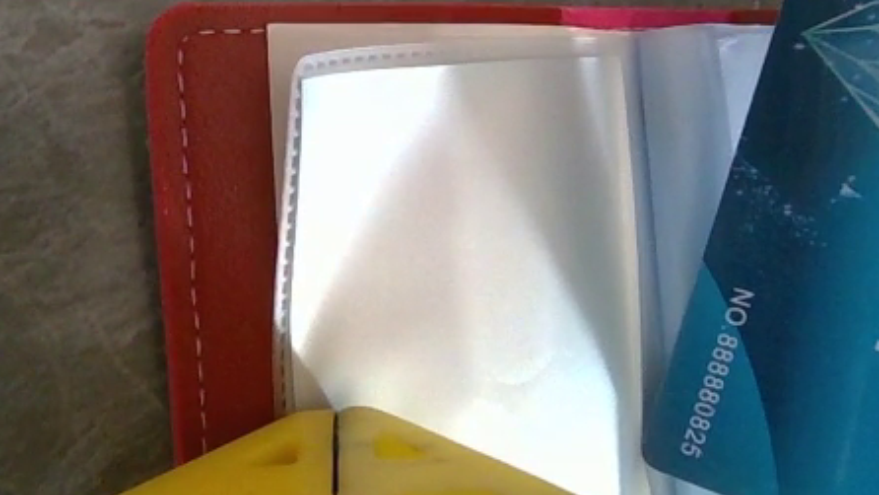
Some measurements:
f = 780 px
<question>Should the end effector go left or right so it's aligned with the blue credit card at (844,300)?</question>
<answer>right</answer>
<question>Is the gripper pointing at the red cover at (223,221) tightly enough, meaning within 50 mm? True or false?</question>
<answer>true</answer>
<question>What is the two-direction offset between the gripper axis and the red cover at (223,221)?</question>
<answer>1.5 cm to the left, 2.7 cm up</answer>
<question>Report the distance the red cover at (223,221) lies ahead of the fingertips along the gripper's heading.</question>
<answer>approx. 0.8 cm</answer>
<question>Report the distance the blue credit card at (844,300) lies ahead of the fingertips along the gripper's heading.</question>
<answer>approx. 1.0 cm</answer>
